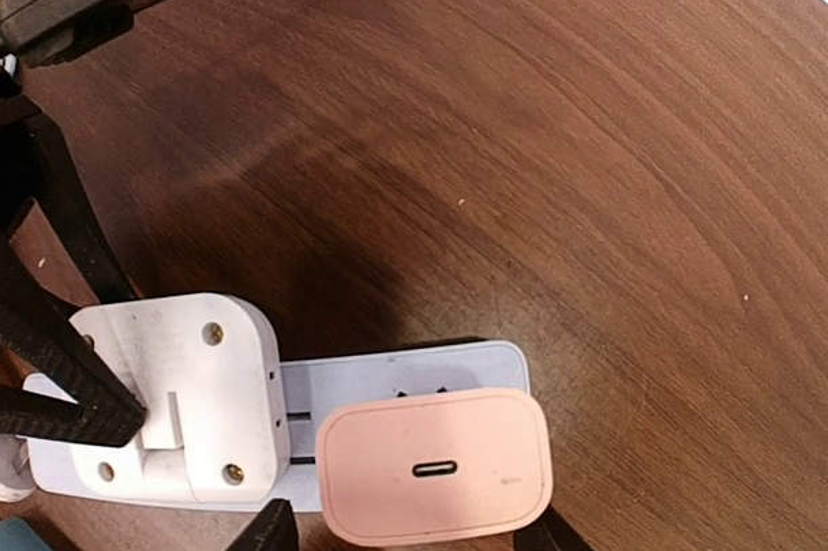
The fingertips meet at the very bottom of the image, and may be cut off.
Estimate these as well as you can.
[request] What about the white adapter located at x=195, y=355, within 4 cm of the jaw tips?
A. No B. Yes
[reply] A
